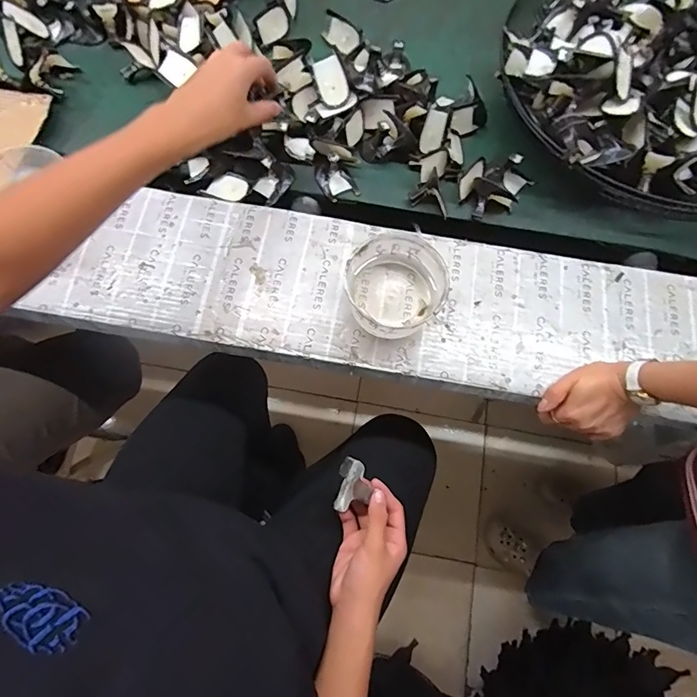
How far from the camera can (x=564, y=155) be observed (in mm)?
555

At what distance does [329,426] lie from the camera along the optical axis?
1.344 metres

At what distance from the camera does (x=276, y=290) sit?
564 millimetres

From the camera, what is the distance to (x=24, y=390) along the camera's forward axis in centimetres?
63.1

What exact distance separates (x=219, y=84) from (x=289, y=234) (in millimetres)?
188

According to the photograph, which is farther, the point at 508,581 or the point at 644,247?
the point at 508,581

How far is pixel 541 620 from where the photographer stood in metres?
1.143

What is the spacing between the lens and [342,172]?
633 millimetres

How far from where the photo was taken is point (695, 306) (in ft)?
1.900

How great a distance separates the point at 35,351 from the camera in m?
0.730

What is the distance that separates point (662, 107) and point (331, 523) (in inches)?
27.17

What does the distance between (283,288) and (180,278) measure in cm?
13.2

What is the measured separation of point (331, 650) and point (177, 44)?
31.60 inches

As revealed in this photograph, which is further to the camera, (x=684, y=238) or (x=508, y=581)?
(x=508, y=581)

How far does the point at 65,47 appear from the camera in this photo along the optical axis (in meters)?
0.711

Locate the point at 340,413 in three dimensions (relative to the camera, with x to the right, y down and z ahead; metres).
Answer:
(-0.024, 0.201, 1.367)

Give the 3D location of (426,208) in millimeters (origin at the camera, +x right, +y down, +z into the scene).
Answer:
(111, -200, 630)

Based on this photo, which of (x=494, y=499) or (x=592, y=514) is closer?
(x=592, y=514)

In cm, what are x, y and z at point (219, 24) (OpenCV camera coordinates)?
(-19.5, -49.0, 67.1)

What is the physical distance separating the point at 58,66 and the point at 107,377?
496mm

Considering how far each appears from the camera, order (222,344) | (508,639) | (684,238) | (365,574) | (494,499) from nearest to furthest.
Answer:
1. (365,574)
2. (222,344)
3. (684,238)
4. (508,639)
5. (494,499)

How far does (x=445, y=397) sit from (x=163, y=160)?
3.729 feet

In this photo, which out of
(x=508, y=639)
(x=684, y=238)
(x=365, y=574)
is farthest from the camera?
(x=508, y=639)
